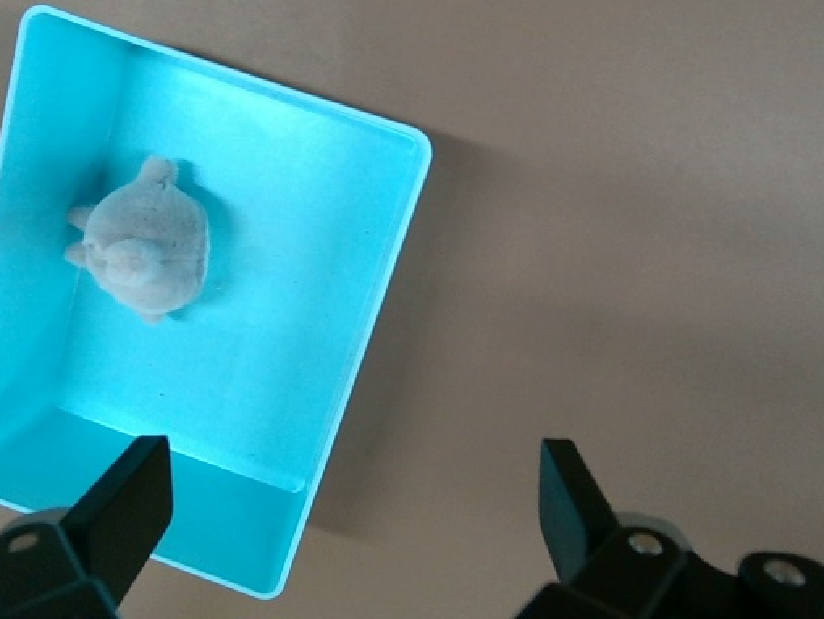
On the image's horizontal axis, does the blue container located at (x=304, y=181) fall left or right of the small grey plush toy? Right.
Is the small grey plush toy narrow enough to be grasped by fingers that can open only to 40 millimetres? (yes/no) No.
